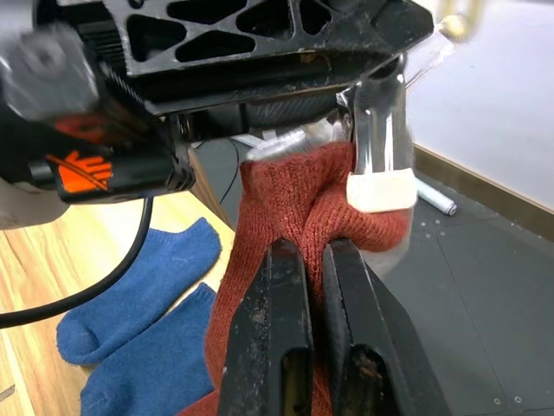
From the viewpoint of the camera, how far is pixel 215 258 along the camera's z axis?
0.35 m

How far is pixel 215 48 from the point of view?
0.08 meters

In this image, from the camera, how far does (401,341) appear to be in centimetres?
6.2

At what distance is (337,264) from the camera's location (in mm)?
77

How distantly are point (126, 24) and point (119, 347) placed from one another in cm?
31.2

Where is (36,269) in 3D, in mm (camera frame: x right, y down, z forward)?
(-287, 71, 394)

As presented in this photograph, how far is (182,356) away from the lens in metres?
0.29

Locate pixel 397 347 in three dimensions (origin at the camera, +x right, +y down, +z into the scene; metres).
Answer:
(0.021, 0.025, 0.060)

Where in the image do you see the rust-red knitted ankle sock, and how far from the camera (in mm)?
[312,227], 92 mm

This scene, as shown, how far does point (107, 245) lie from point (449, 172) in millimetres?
1028

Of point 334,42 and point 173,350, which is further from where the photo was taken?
point 173,350

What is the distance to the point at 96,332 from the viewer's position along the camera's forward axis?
320 millimetres

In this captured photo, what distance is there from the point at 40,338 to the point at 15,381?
1.54 inches

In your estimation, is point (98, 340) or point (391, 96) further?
point (98, 340)

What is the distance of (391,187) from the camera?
103 mm

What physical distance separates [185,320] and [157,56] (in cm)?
28.2

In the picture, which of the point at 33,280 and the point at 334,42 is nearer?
the point at 334,42

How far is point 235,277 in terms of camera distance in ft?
0.39
